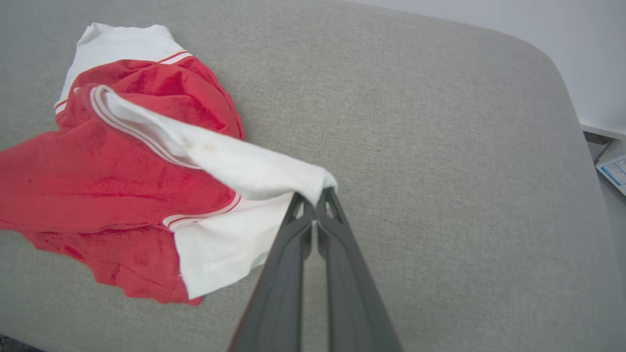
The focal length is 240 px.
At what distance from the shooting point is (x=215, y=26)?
0.310m

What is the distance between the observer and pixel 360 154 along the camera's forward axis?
243 mm

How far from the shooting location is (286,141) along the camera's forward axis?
9.53 inches

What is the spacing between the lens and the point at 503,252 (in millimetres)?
217

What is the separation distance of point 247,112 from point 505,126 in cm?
29.5

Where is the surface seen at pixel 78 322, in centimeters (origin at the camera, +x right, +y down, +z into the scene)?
(-19.7, 12.7, 18.8)

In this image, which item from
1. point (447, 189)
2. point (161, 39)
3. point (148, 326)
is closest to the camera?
point (148, 326)

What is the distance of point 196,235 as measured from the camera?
198 millimetres

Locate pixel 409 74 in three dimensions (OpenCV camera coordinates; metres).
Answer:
(0.119, -0.120, 0.292)

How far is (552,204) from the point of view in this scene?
240mm

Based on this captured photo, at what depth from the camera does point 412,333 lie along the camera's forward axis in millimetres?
191

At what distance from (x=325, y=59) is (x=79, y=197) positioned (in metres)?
0.282

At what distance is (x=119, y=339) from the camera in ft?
0.605

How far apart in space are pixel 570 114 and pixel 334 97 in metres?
0.318

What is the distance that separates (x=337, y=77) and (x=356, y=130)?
7.5 centimetres

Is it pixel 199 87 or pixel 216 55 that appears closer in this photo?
pixel 199 87

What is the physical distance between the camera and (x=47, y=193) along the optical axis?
7.47 inches

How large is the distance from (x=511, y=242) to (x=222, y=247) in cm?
26.6

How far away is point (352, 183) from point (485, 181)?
14.0 centimetres

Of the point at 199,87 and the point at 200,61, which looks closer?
the point at 199,87

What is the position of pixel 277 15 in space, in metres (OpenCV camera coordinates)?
(-0.048, -0.219, 0.330)

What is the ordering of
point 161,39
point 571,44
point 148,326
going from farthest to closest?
point 571,44 > point 161,39 > point 148,326

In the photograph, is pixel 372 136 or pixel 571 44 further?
pixel 571 44
